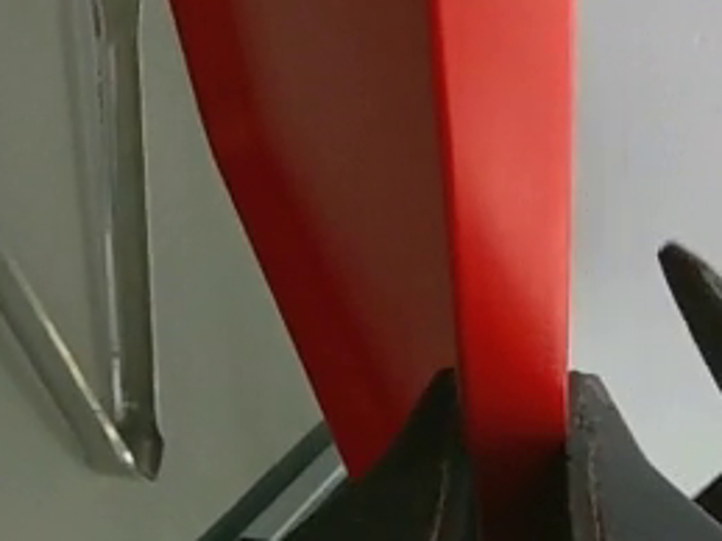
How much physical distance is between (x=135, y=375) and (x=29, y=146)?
0.120 meters

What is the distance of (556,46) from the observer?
9.2 centimetres

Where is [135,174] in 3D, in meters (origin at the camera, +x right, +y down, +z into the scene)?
(-0.097, -0.042, 0.494)

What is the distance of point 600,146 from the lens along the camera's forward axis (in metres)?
0.853

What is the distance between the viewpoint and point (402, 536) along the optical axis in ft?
0.292

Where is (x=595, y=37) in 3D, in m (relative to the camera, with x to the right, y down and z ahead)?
(0.181, -0.180, 0.824)

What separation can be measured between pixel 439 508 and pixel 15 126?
36.7cm

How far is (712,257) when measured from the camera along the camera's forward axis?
838mm

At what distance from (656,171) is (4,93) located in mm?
553

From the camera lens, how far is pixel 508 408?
0.116 metres

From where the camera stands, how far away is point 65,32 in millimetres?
447

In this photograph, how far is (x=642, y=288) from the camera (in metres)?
0.879

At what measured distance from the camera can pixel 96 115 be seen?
468mm

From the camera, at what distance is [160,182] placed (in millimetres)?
509

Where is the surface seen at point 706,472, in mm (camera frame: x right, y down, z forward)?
(296, 174, 907)
